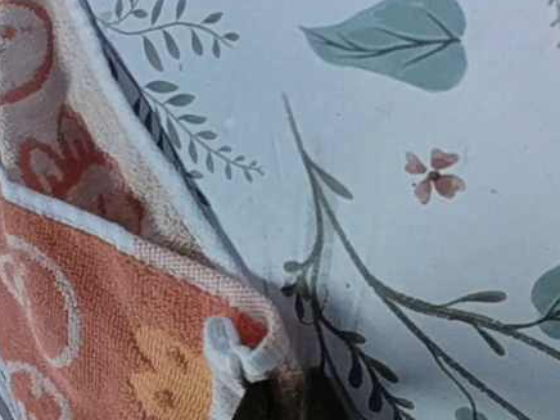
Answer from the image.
Looking at the spot at (84, 314) and the spot at (486, 367), what sits nearer the lens is the spot at (486, 367).
The depth of the spot at (117, 400) is 12.4 centimetres.
The distance from the camera to the spot at (551, 346) is 6.8 centimetres.
Comparing the spot at (93, 135) with the spot at (229, 343), the object at greater depth is the spot at (93, 135).
From where the picture was taken, the spot at (118, 278) is about 11.8 centimetres away.
